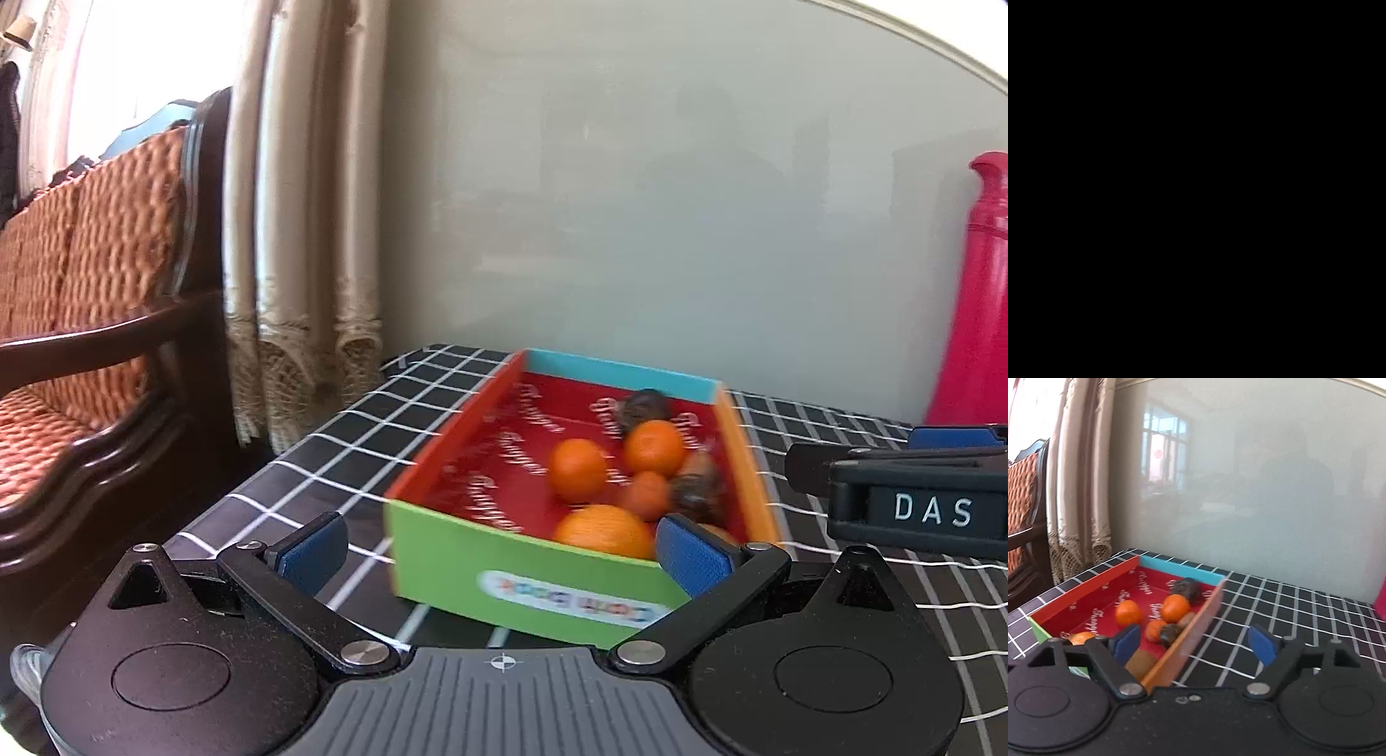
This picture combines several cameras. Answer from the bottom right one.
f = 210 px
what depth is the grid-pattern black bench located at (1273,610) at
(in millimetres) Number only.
369
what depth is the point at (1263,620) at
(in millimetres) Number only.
340
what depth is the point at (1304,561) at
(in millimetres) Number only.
477
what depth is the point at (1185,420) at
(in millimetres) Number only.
477
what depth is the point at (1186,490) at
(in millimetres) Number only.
543
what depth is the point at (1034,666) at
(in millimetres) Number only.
60
